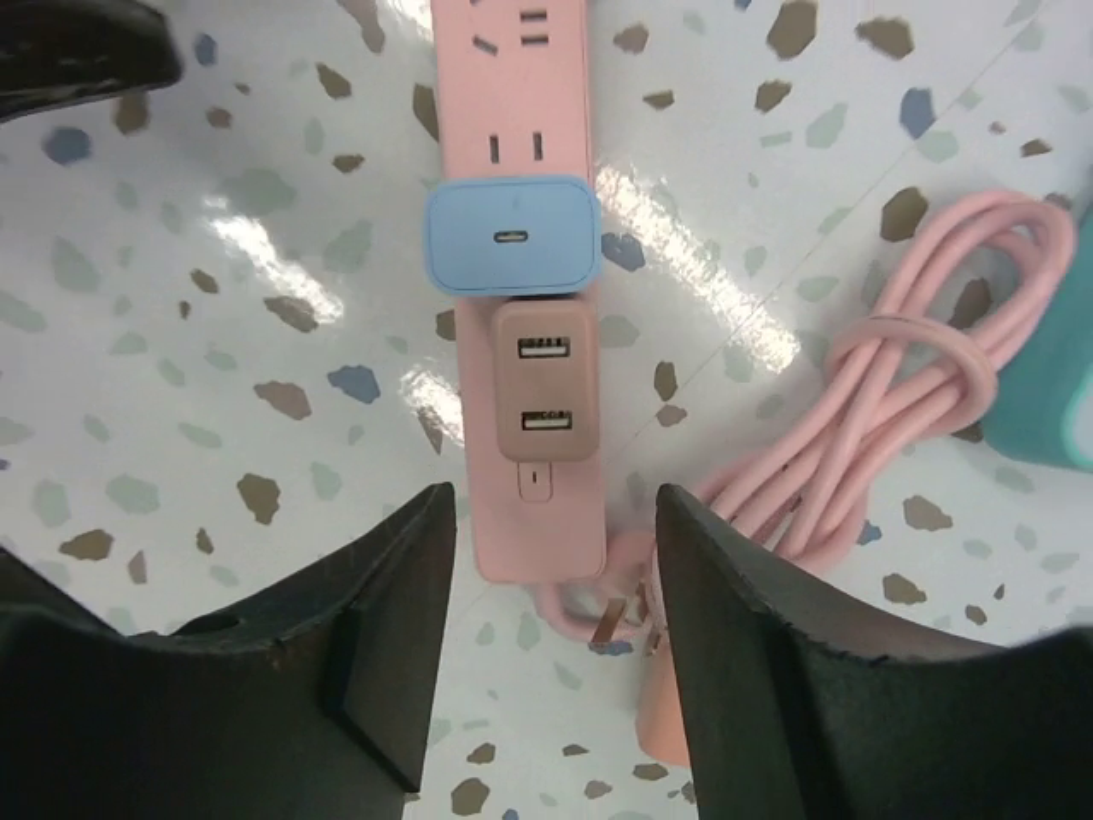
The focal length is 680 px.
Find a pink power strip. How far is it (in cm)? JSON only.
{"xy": [509, 58], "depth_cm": 19.0}
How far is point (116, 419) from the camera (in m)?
0.24
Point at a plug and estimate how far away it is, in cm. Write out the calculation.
Location: (543, 337)
Edge pixels: (544, 301), (547, 461)
Size in the image = √((547 − 544)² + (461 − 301)²) = 160 px
Actual size ≈ 3.9 cm
Distance from the camera = focal length × actual size / size in the image = 680 × 3.9 / 160 = 16.6 cm
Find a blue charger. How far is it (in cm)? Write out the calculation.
Location: (506, 234)
Edge pixels: (426, 236), (600, 236)
Size in the image = 600 − 426 = 174 px
Actual size ≈ 4.1 cm
Distance from the camera = focal length × actual size / size in the image = 680 × 4.1 / 174 = 16.0 cm
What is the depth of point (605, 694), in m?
0.26
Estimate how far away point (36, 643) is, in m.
0.04
